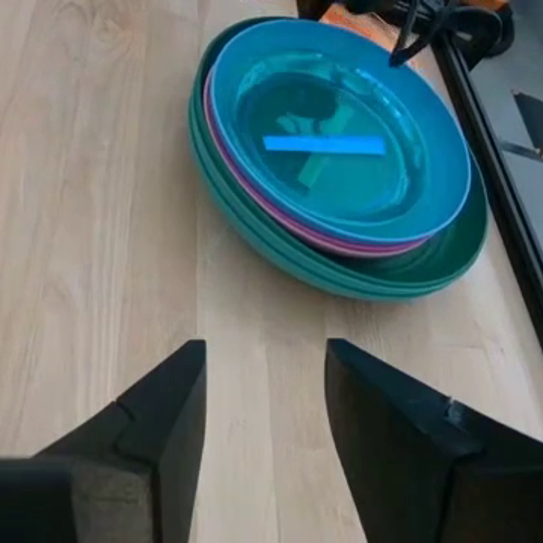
In this camera frame, is the blue plate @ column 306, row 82 above or below where the gripper is pointing, i.e. should it move up or down? up
find the forward offset of the blue plate from the fingertips along the approach axis
[centimeters] Leave out the unit. 29.6
need to line the fingers up with the blue plate, which way, left or right? right
